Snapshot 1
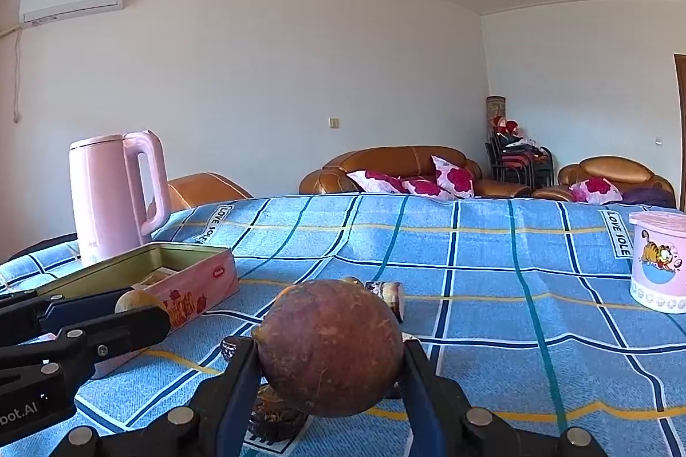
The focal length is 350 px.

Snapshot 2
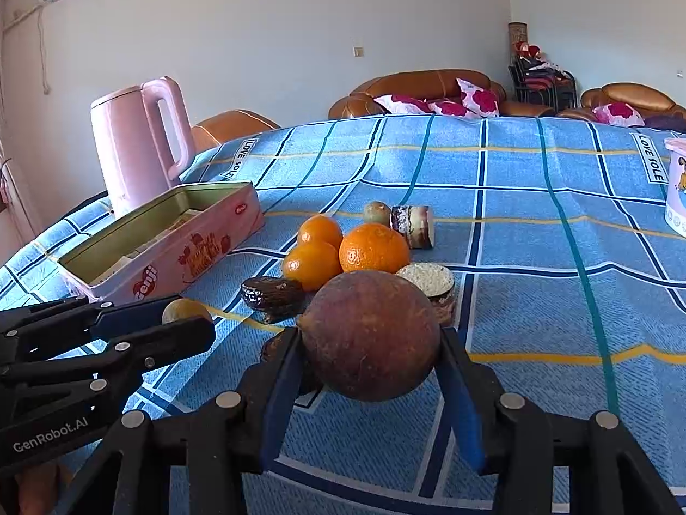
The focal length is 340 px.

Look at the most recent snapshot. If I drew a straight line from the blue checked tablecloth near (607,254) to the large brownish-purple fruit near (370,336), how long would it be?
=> Straight line: 20.7 centimetres.
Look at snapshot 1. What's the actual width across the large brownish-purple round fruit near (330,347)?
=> About 4.6 centimetres.
